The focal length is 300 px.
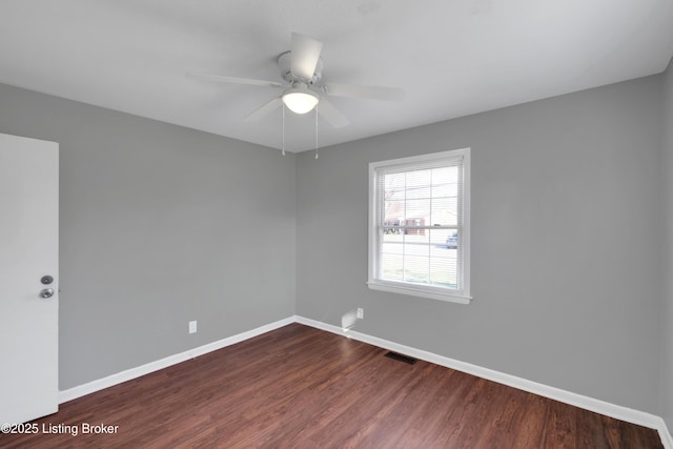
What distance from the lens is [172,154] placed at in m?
3.15

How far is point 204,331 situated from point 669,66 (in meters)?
4.55

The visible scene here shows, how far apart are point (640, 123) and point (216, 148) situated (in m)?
3.87

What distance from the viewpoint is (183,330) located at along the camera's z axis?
3230 millimetres

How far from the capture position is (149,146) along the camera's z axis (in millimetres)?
2980

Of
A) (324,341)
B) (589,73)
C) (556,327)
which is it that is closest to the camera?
(589,73)

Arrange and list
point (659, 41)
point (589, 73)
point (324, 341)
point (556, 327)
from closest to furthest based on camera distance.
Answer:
1. point (659, 41)
2. point (589, 73)
3. point (556, 327)
4. point (324, 341)

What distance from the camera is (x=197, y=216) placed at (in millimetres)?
3348

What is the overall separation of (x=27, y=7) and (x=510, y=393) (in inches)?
161

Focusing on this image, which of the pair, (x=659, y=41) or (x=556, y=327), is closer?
(x=659, y=41)

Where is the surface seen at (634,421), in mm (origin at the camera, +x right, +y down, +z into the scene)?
(2171, 1432, 2186)

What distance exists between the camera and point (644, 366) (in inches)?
85.4

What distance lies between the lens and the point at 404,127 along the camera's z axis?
332 cm

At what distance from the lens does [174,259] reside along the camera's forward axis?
10.4 ft

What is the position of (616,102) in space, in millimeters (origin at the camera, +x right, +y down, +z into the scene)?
(2110, -918, 2260)

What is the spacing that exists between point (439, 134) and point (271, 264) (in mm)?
2677

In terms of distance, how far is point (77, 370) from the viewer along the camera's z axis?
99.9 inches

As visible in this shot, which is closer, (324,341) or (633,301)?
(633,301)

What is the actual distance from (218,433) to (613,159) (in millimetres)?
3525

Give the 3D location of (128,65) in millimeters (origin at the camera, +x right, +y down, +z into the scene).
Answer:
(-1397, -1068, 2020)

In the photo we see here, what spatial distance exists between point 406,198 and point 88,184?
121 inches

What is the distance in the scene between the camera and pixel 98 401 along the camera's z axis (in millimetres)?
2475

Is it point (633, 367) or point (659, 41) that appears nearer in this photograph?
point (659, 41)
